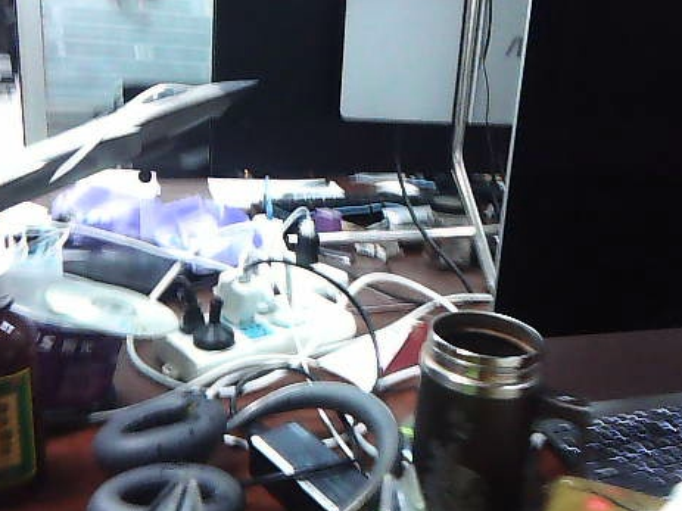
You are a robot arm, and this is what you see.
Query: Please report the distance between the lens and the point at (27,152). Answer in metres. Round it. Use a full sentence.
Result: The z-distance from the camera to the point at (27,152) is 0.57 m.
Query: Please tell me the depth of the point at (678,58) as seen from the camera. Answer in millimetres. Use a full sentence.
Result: The estimated depth of the point at (678,58) from the camera is 463 mm.
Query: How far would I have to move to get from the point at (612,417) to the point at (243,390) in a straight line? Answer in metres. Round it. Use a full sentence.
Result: The distance from the point at (612,417) to the point at (243,390) is 0.33 m.
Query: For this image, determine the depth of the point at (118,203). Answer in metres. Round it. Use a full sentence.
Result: The camera sees the point at (118,203) at a depth of 0.99 m.
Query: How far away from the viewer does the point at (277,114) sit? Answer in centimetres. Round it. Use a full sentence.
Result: Seen from the camera, the point at (277,114) lies at a depth of 95 cm.
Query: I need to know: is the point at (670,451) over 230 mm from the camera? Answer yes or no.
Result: yes
